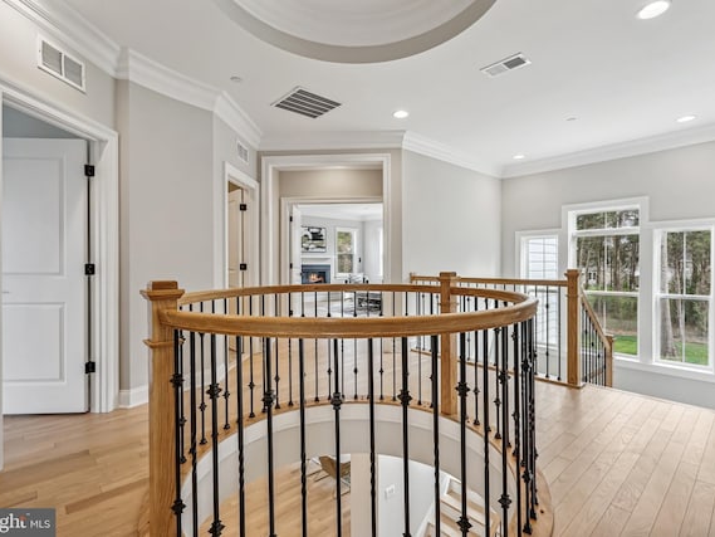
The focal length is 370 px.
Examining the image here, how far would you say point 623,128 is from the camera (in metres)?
4.31

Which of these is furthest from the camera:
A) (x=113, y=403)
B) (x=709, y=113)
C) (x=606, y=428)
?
(x=709, y=113)

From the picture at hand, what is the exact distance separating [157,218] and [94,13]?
4.50ft

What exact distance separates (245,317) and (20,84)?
84.2 inches

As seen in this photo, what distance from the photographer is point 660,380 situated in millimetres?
4706

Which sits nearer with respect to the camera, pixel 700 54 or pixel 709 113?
pixel 700 54

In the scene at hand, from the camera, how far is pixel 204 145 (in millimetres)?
3389

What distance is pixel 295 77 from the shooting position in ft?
10.4

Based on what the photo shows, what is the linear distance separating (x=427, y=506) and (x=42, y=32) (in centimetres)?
634

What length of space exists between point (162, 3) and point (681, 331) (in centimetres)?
628

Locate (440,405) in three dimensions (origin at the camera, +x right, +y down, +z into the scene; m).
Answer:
(0.59, 0.97, 2.62)

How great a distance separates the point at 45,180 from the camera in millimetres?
2774

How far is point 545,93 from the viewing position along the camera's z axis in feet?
11.2

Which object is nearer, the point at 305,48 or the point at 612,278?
the point at 305,48

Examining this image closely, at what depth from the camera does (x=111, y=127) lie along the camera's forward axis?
112 inches

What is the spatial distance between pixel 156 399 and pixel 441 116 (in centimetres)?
373

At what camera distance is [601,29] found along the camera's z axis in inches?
97.7

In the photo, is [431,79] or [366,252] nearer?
[431,79]

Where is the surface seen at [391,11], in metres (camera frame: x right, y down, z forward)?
(0.24, -1.82, 2.64)

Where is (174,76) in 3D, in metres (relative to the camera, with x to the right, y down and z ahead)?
(-1.48, -1.56, 3.08)

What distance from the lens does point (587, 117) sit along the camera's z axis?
4.00 m

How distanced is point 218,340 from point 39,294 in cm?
146

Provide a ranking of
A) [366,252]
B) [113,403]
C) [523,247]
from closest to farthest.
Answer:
[113,403] < [523,247] < [366,252]
